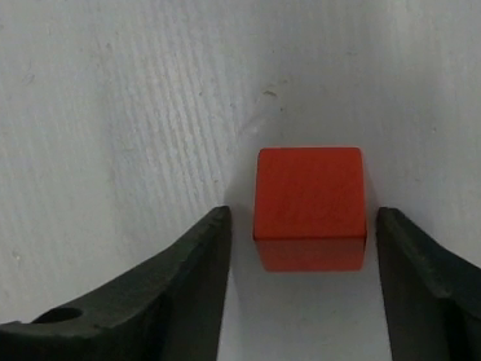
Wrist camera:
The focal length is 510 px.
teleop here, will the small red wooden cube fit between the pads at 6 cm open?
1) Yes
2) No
1

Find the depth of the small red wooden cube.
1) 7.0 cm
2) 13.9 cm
2

